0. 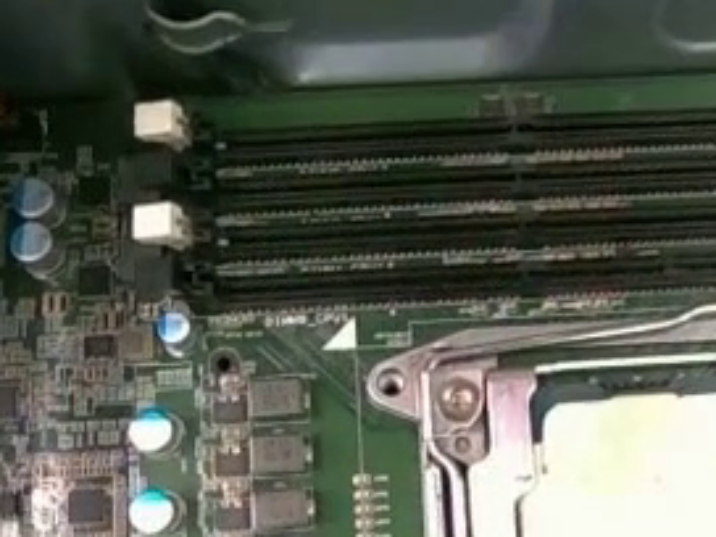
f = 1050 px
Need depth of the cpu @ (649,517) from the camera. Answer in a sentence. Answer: The depth of the cpu @ (649,517) is 185 millimetres.
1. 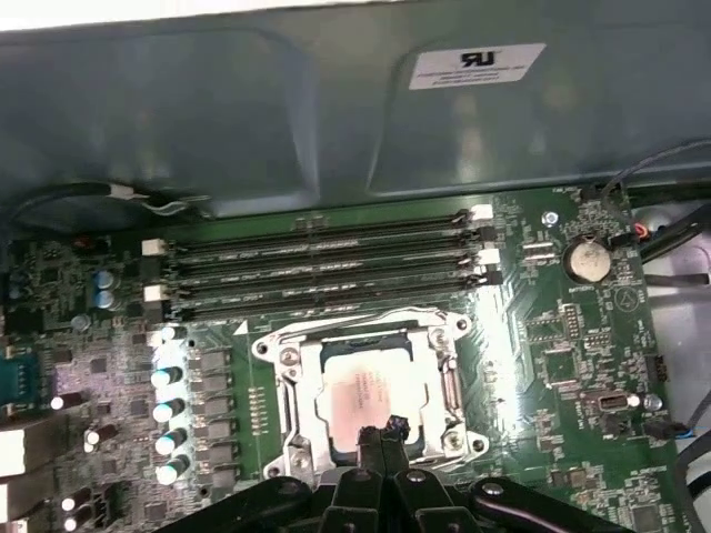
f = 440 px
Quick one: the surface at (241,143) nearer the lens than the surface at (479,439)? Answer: Yes.
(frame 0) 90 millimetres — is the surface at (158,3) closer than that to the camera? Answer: No.
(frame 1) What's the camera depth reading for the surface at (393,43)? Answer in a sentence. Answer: The surface at (393,43) is at a depth of 96 millimetres.
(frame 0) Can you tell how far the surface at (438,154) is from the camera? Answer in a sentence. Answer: The camera is separated from the surface at (438,154) by 215 millimetres.
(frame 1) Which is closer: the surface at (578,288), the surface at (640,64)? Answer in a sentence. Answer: In the comparison between the surface at (578,288) and the surface at (640,64), the closer to the camera is the surface at (640,64).
